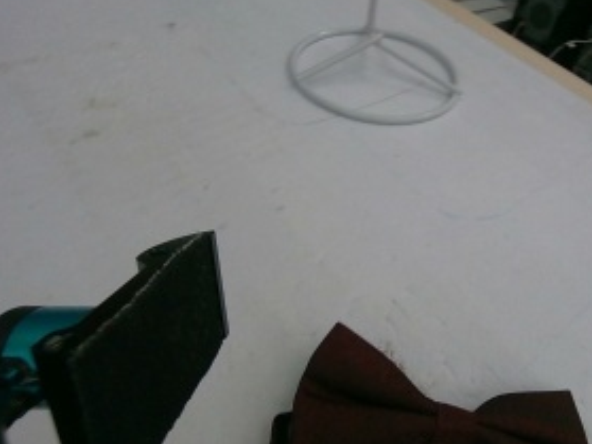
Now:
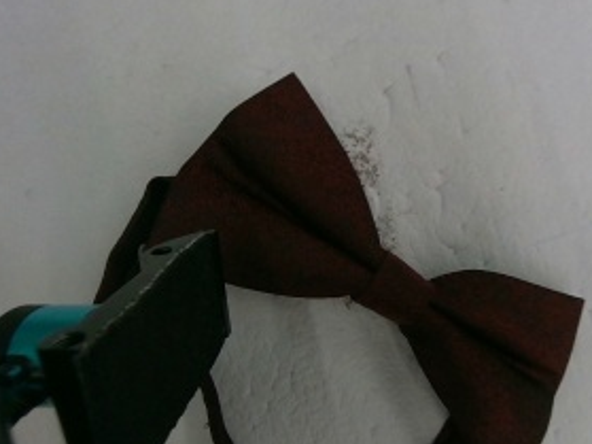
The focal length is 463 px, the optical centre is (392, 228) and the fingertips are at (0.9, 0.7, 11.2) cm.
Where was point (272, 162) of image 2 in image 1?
[346, 375]
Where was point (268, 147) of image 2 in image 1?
[341, 367]
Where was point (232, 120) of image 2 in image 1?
[314, 360]
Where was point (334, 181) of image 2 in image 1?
[387, 371]
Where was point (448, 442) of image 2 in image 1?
out of view
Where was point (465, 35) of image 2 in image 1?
[416, 271]
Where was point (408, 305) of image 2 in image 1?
[465, 427]
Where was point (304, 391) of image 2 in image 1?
out of view
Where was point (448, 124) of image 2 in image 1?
[431, 322]
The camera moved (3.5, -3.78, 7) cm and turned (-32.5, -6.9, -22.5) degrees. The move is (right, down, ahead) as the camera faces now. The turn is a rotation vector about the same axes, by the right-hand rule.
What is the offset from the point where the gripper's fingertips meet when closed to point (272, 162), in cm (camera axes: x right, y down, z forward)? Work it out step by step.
Match in image 1: (346, 375)
Lens distortion: small
Corrected for the turn = (346, 375) rotated by (32.5, 6.9, 22.5) degrees = (402, 94)
Disparity in x = 402 - 272 = 130 px
Pixels from centre = 402 - 392 = 10 px
Depth = (focal length × move right - pixels from centre × move ahead) / disparity = (463 × 3.5 - 10 × 7) / 130 = (1620.5 - 70) / 130 = 1550.5 / 130 = 11.9 cm
Right of the camera = (x - centre x) × depth / focal length = (272 - 392) × 11.9 / 463 = -3.1 cm
Down from the camera = (y - centre y) × depth / focal length = (162 - 228) × 11.9 / 463 = -1.7 cm
Offset = (right, down, depth) - fingertips = (-3.1, -1.7, 11.9) - (0.9, 0.7, 11.2) = (-4.0, -2.4, 0.7) cm
Would the fingertips close on that exact spot? no
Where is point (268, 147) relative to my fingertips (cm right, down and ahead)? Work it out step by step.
Match in image 1: (341, 367)
Lens distortion: small
Corrected for the turn = (341, 367) rotated by (32.5, 6.9, 22.5) degrees = (400, 84)
Disparity in x = 400 - 268 = 132 px
Pixels from centre = 400 - 392 = 8 px
Depth = (focal length × move right - pixels from centre × move ahead) / disparity = (463 × 3.5 - 8 × 7) / 132 = (1620.5 - 56) / 132 = 1564.5 / 132 = 11.9 cm
Right of the camera = (x - centre x) × depth / focal length = (268 - 392) × 11.9 / 463 = -3.2 cm
Down from the camera = (y - centre y) × depth / focal length = (147 - 228) × 11.9 / 463 = -2.1 cm
Offset = (right, down, depth) - fingertips = (-3.2, -2.1, 11.9) - (0.9, 0.7, 11.2) = (-4.1, -2.8, 0.7) cm
Would the fingertips close on that exact spot? no
